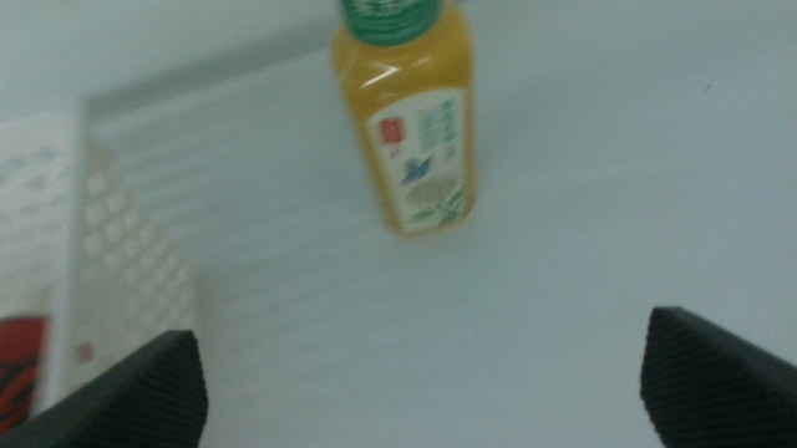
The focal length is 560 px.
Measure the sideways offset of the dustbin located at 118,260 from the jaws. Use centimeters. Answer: Roughly 12.7 cm left for the dustbin located at 118,260.
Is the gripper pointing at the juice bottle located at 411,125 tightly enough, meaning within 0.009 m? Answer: No.
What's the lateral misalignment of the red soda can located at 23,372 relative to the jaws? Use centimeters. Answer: Around 17.4 cm left.
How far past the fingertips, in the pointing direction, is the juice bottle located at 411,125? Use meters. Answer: Roughly 0.148 m.
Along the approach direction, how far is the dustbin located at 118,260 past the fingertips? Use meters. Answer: Approximately 0.126 m.
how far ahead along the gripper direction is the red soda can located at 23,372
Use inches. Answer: 4.5 in in the pointing direction.
